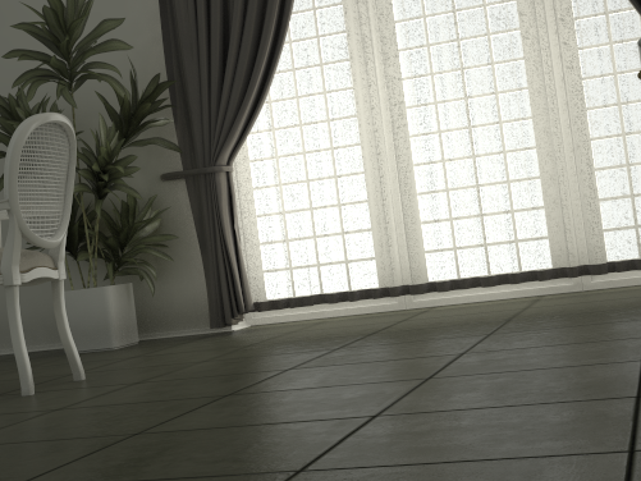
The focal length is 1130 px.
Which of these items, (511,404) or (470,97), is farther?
(470,97)

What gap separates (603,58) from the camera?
593cm

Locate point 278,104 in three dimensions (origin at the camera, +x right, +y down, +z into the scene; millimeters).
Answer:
(-244, -787, 6495)

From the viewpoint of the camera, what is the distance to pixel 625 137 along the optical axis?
5.90 metres

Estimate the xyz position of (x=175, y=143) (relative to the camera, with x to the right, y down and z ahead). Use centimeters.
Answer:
(-87, -58, 672)

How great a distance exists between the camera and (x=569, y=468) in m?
1.84

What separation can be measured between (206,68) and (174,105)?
12.2 inches

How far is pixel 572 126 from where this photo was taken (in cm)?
599

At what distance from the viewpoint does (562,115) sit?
19.9 feet

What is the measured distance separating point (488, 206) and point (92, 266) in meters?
2.22

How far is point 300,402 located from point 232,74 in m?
3.55

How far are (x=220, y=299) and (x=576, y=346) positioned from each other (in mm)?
3078

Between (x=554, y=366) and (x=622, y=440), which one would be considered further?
(x=554, y=366)

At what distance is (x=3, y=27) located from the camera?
23.1 feet

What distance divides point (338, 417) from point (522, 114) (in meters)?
3.67

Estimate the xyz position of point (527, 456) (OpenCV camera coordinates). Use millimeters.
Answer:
(357, 371, 1977)

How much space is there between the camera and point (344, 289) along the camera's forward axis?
643 centimetres

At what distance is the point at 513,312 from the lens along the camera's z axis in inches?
211

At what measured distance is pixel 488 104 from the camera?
20.2 feet

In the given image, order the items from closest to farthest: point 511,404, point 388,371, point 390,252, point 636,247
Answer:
point 511,404 < point 388,371 < point 636,247 < point 390,252

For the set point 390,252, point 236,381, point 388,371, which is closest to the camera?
point 388,371

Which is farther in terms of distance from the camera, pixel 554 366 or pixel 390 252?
pixel 390 252

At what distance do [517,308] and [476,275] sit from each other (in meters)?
0.66
